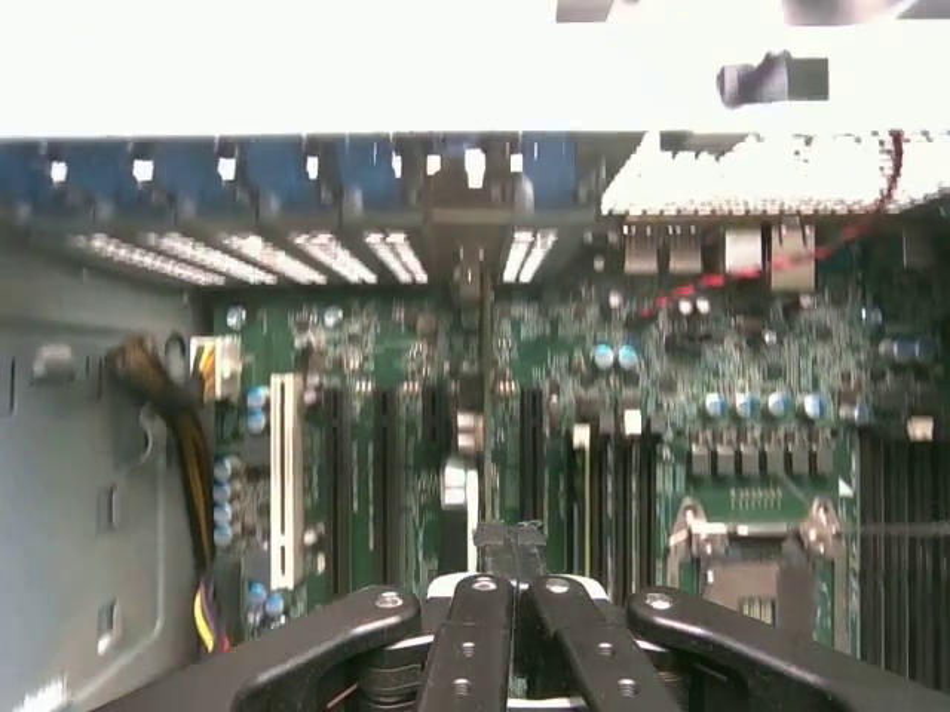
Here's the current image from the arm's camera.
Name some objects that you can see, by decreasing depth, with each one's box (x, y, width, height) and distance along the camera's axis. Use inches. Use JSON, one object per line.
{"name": "black memory slot", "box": [371, 389, 36, 195], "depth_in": 9.7}
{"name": "black memory slot", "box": [324, 389, 28, 207], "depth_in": 9.6}
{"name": "blue capacitor", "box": [212, 503, 21, 22], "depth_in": 9.5}
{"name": "blue capacitor", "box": [212, 482, 20, 22], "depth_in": 9.5}
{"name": "blue capacitor", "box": [246, 386, 23, 25], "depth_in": 9.5}
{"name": "blue capacitor", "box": [214, 525, 19, 24], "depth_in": 9.5}
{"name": "blue capacitor", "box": [246, 409, 21, 26], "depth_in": 9.5}
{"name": "blue capacitor", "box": [704, 393, 25, 25], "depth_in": 9.5}
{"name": "blue capacitor", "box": [264, 592, 21, 27], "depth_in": 9.5}
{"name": "black memory slot", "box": [518, 387, 27, 135], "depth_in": 9.4}
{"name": "blue capacitor", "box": [592, 344, 23, 27], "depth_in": 9.4}
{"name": "blue capacitor", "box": [733, 392, 27, 28], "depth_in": 9.4}
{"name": "blue capacitor", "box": [800, 393, 27, 28], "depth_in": 9.4}
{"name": "blue capacitor", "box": [766, 390, 27, 28], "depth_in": 9.4}
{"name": "blue capacitor", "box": [616, 344, 24, 27], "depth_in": 9.4}
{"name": "black plastic part", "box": [628, 587, 322, 125], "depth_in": 3.3}
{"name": "black plastic part", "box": [99, 586, 321, 126], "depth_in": 3.3}
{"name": "black plastic part", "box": [525, 577, 155, 135], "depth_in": 3.2}
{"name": "black plastic part", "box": [416, 574, 99, 138], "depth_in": 3.2}

